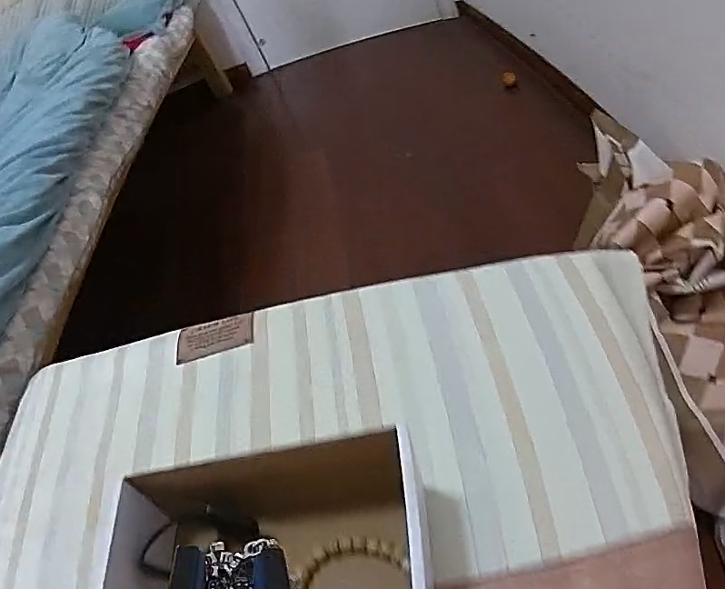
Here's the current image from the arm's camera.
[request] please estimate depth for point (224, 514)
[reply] 31 centimeters
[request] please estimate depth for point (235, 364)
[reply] 45 centimeters
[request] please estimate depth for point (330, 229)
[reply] 133 centimeters
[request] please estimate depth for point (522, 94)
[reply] 160 centimeters
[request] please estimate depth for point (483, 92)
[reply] 166 centimeters
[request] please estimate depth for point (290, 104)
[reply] 195 centimeters
